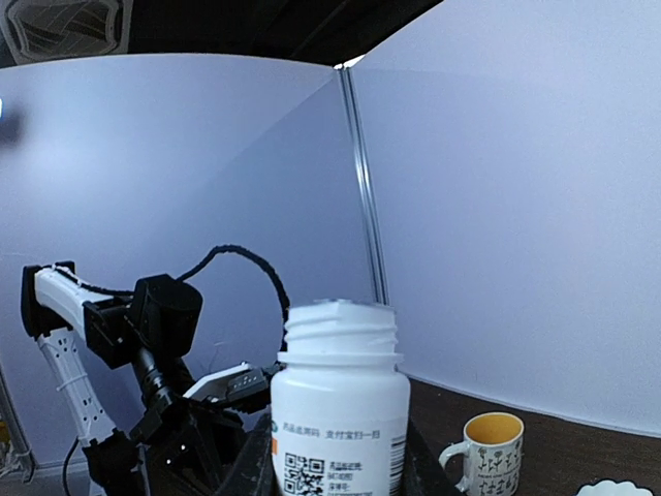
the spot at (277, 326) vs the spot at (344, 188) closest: the spot at (277, 326)
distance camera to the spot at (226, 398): 26.7 centimeters
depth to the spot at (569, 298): 55.5 centimeters
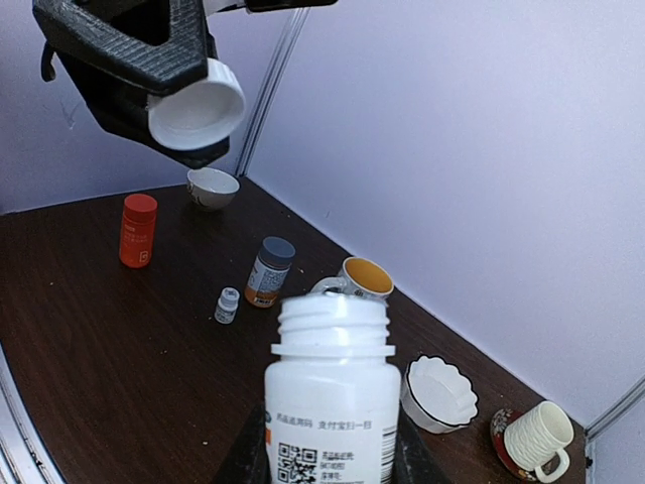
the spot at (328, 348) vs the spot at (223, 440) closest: the spot at (328, 348)
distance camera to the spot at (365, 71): 73.3 centimeters
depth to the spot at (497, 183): 63.6 centimeters
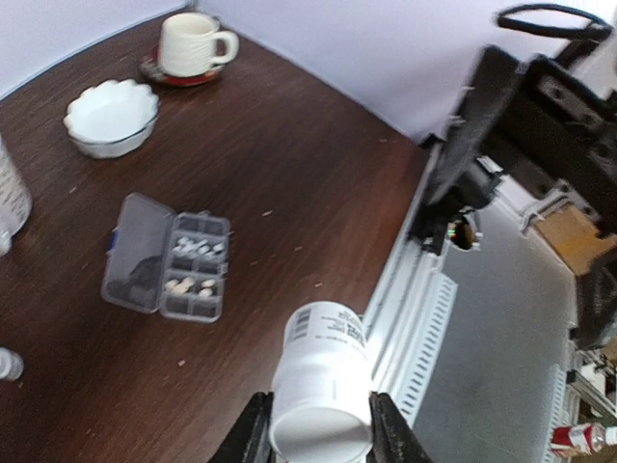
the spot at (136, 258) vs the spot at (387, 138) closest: the spot at (136, 258)
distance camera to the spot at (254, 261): 39.7 centimeters
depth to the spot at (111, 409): 25.8 centimeters
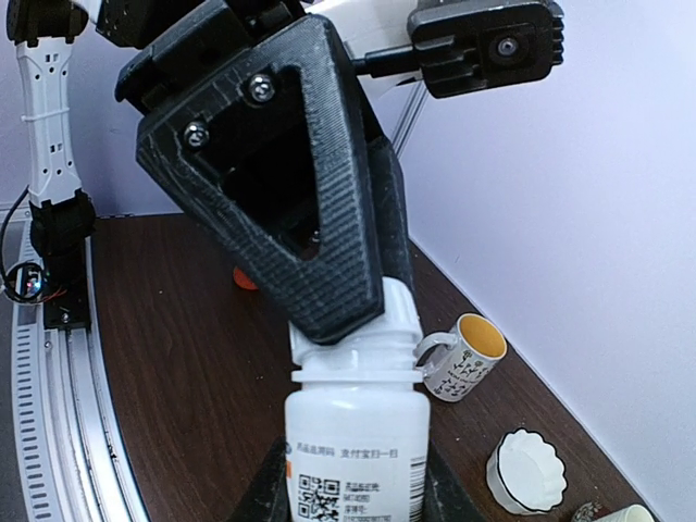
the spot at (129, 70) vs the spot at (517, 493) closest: the spot at (129, 70)
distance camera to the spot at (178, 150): 8.4 centimeters
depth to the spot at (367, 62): 11.7 centimeters
